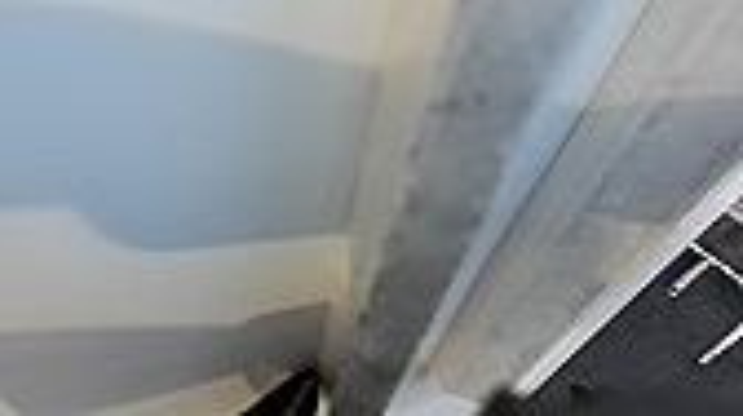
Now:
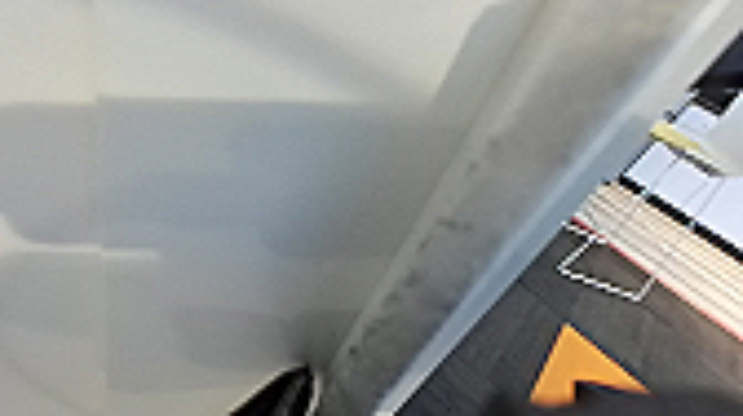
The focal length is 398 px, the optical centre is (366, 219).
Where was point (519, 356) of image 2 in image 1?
out of view
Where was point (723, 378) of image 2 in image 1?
out of view
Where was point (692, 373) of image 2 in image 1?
out of view
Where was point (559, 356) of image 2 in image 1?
out of view
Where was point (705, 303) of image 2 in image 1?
out of view
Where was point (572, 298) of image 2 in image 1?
out of view
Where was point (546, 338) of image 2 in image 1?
out of view
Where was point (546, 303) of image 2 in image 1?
out of view
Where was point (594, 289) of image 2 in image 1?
out of view
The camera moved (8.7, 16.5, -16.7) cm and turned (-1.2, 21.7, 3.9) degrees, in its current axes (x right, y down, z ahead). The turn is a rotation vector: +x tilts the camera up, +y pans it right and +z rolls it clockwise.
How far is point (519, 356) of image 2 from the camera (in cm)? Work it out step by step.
Same point in image 1: out of view, so can't triangulate
Estimated depth: about 149.6 cm
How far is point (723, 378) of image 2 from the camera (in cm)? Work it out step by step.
Same point in image 1: out of view, so can't triangulate
Estimated depth: about 176.6 cm
